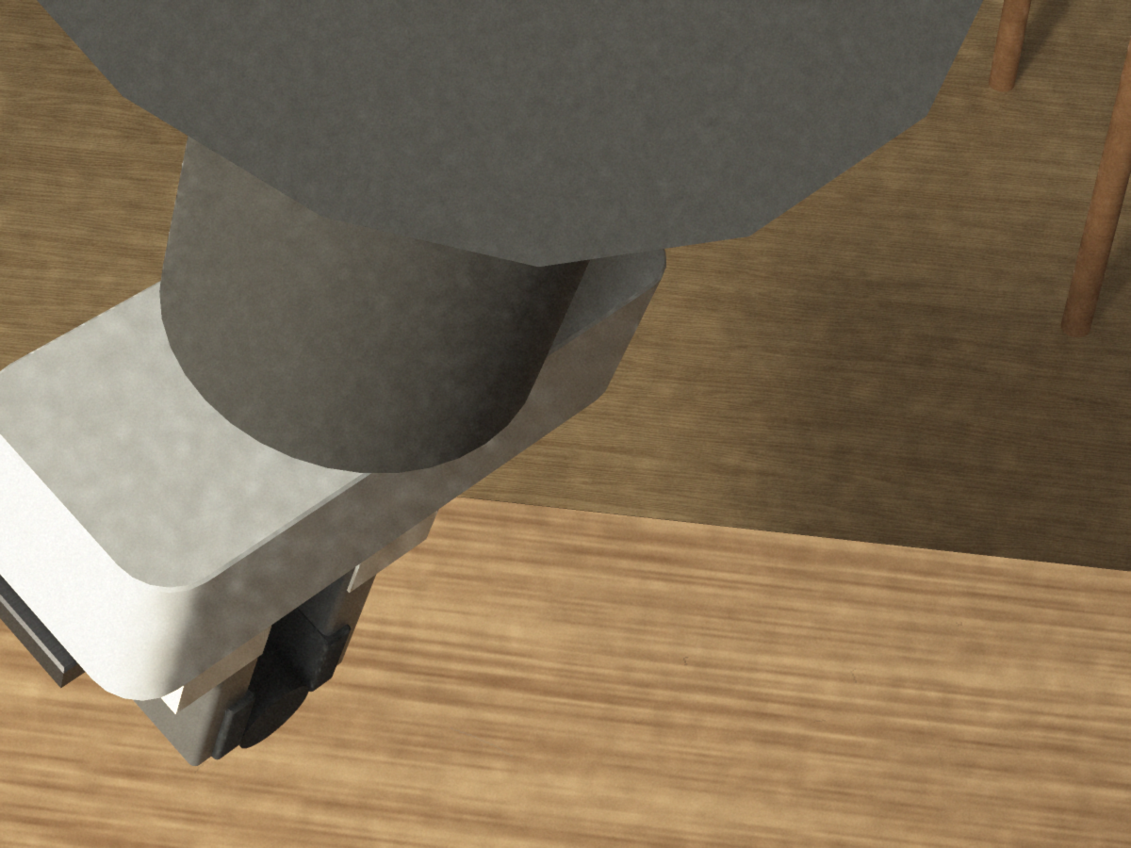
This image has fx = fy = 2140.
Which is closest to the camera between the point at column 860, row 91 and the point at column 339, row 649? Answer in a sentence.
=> The point at column 860, row 91 is closer to the camera.
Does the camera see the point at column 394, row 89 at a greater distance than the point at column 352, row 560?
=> Nope
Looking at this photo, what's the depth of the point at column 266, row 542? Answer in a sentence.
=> Its depth is about 31.0 cm.
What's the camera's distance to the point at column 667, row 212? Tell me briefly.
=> Looks like 21.0 cm.
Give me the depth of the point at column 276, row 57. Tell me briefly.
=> Roughly 21.2 cm.
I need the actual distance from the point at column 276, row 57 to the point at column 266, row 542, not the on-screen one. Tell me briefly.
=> About 11.3 cm.
